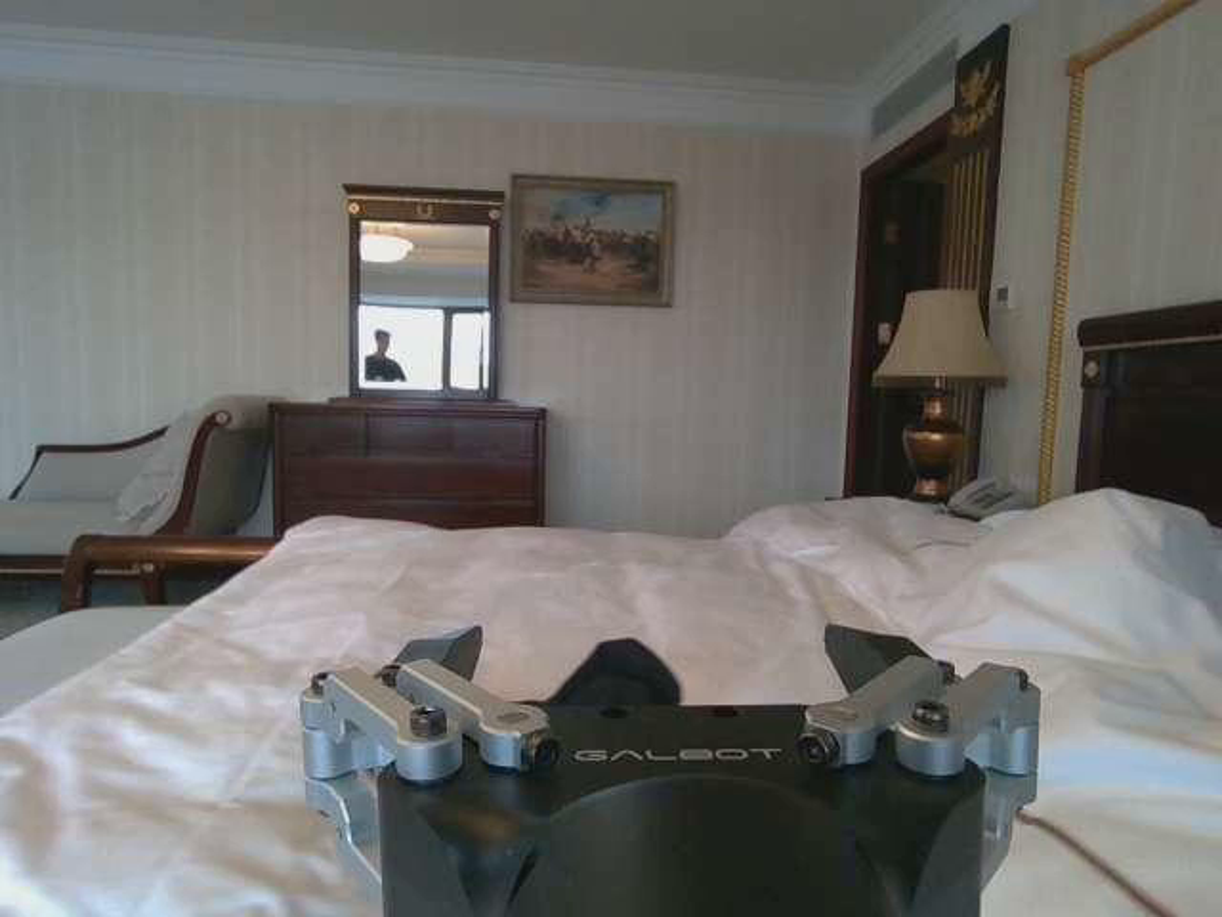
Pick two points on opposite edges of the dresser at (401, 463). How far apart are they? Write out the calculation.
True size ~ 113.1 cm
Opposite edges: (273, 469), (542, 457)
Size in the image = sqrt((542 - 273)**2 + (469 - 457)**2) = 269 px
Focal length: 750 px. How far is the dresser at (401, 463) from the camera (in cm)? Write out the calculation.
Distance from the camera = focal length * true size / size in the image = 750 * 113.1 / 269 = 315.3 cm
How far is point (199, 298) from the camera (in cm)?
351.2
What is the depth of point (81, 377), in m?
3.487
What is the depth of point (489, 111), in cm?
357.7
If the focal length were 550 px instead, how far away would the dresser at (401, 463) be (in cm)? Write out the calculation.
Distance from the camera = focal length * true size / size in the image = 550 * 113.1 / 269 = 231.2 cm
